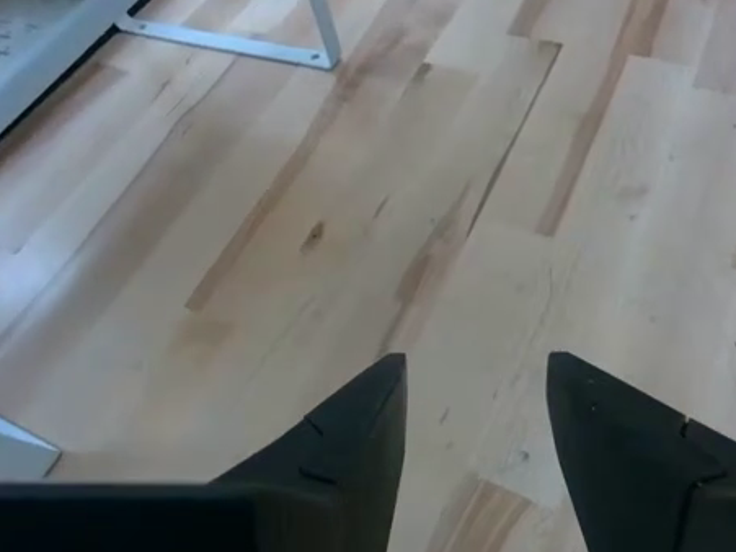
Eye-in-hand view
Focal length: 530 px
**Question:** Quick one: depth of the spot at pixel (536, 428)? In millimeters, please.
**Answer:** 227mm.

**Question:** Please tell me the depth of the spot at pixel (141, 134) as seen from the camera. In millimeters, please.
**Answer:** 396mm.

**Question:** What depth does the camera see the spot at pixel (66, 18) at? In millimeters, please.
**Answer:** 218mm.

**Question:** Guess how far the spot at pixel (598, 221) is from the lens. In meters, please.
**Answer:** 0.273m.

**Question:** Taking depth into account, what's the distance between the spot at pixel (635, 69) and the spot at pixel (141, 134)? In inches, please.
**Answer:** 13.5in.

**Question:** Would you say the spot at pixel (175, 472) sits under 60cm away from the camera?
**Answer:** Yes.

